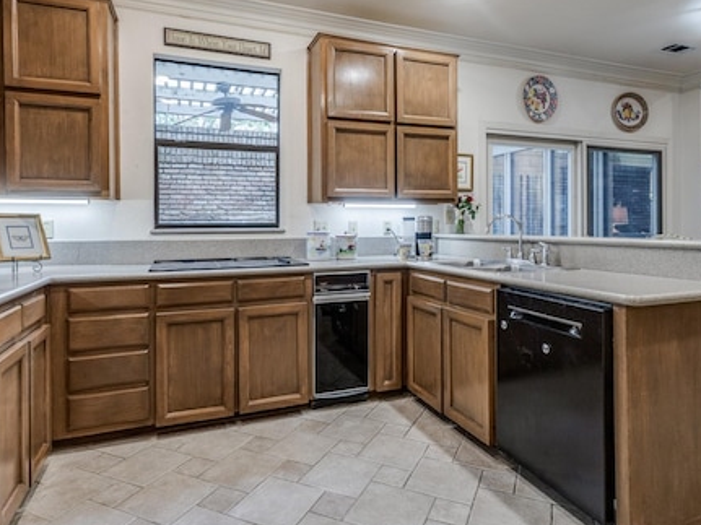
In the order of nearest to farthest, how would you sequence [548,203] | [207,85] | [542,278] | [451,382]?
[542,278] → [451,382] → [207,85] → [548,203]

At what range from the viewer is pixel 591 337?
1.78m

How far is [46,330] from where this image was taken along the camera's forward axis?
2.37m

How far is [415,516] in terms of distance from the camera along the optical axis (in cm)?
199

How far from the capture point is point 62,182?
2.73m

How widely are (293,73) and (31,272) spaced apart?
2.14 metres

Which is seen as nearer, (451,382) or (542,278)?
(542,278)

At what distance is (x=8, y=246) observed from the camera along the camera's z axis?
240 centimetres

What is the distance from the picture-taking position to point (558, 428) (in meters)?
1.97

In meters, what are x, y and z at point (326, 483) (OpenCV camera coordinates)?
(-0.11, 1.00, 2.25)

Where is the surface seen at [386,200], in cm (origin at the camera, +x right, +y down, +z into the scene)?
(27, -48, 359)

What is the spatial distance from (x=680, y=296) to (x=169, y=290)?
238 centimetres

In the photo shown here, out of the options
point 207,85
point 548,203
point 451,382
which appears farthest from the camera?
point 548,203

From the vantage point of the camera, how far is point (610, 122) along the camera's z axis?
4.68 metres

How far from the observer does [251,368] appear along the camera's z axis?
288 centimetres

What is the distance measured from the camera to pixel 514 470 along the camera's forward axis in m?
2.33

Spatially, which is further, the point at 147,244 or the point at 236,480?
the point at 147,244

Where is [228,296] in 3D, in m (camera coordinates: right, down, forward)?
(-0.70, 0.19, 2.78)

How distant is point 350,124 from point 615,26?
7.81ft

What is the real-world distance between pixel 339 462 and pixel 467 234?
6.77ft

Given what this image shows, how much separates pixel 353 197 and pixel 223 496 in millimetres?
2019

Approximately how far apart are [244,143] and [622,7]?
2.96m
